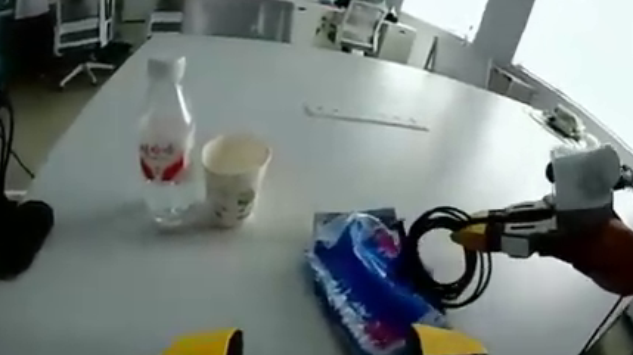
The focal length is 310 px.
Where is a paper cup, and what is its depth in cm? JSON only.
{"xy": [235, 159], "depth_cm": 32.1}
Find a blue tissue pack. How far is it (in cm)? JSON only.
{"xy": [372, 307], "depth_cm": 25.9}
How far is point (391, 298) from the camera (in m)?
0.257
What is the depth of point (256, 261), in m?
0.299
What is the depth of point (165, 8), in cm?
200.5
